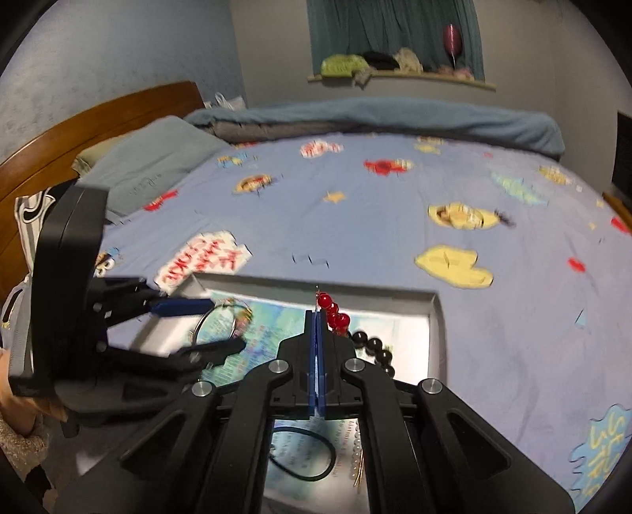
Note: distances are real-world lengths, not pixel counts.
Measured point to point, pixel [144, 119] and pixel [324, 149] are 1.11 metres apart.
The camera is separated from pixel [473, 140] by 0.70 metres.
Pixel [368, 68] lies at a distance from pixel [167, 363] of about 2.18 metres.
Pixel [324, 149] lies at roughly 0.75 metres from the camera.
